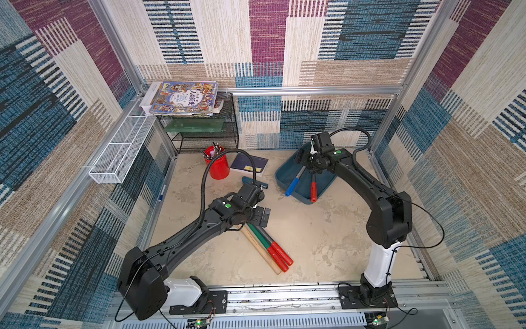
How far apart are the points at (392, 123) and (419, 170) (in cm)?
30.2
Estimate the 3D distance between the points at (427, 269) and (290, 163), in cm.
74.3
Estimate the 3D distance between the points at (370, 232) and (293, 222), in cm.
42.2
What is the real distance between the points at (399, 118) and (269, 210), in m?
0.82
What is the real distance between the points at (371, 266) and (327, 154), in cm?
36.6
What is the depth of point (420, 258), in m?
0.89
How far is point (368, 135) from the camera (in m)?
0.75
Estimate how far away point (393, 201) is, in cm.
53.9
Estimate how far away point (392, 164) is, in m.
1.10
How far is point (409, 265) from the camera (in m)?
0.85
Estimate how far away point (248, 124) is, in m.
1.13
